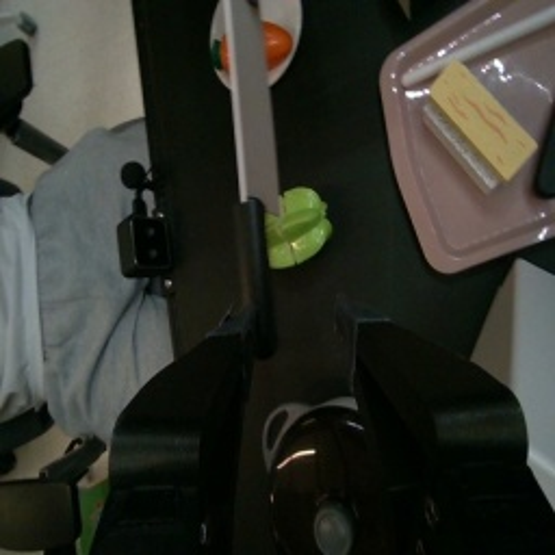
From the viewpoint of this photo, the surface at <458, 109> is 23.9 cm away.
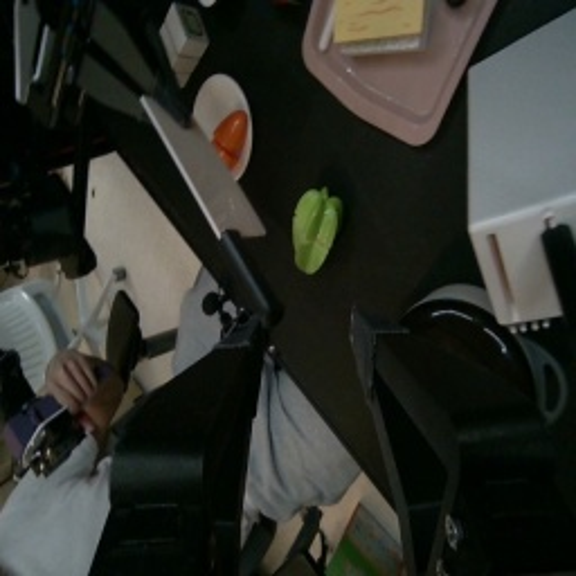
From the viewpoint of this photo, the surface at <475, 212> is 17.7 cm away.
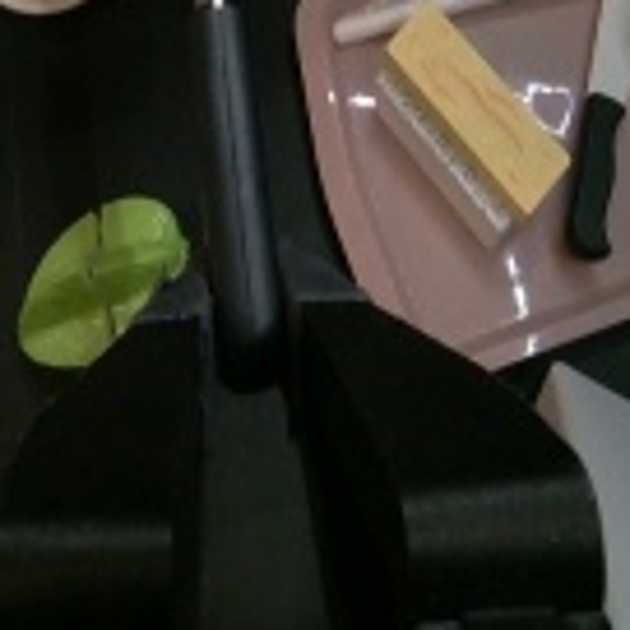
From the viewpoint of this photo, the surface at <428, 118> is 29.3 cm away.
